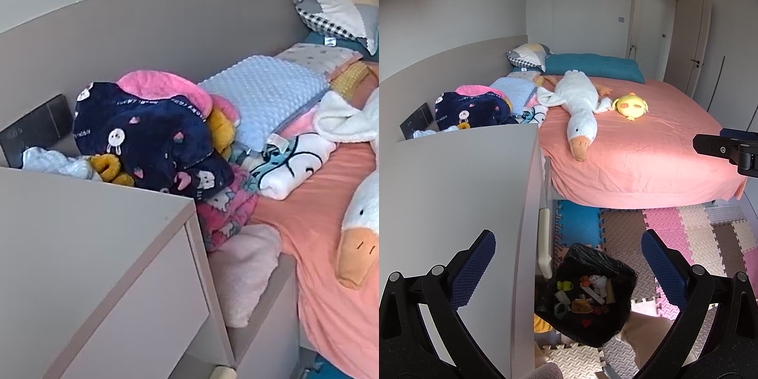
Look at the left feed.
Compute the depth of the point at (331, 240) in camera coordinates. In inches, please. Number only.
28.8

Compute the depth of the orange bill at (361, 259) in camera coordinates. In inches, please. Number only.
25.5

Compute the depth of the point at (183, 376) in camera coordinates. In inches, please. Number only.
23.4

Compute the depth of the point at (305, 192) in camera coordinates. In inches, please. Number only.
33.5

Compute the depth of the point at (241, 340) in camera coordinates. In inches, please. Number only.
25.3

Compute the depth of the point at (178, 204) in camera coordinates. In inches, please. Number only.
16.9

